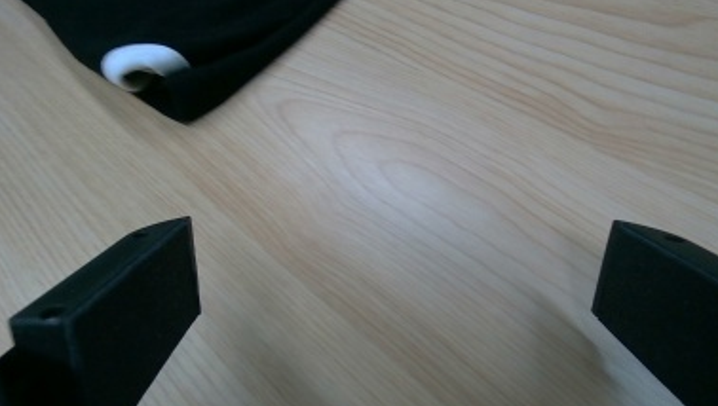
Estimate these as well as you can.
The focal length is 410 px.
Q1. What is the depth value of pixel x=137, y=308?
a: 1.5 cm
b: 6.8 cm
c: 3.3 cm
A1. b

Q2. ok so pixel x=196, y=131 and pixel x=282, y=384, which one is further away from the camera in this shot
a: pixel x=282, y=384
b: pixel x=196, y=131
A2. b

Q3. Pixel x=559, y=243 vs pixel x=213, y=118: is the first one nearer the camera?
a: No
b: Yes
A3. b

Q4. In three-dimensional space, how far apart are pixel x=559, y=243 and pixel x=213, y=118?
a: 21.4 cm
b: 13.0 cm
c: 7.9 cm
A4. b

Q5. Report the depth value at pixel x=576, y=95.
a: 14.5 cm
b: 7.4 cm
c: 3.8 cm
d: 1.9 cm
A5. a

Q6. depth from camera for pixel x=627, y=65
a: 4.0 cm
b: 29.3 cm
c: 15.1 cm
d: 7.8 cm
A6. c

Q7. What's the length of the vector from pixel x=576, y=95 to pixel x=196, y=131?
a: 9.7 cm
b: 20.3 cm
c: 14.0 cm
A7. c

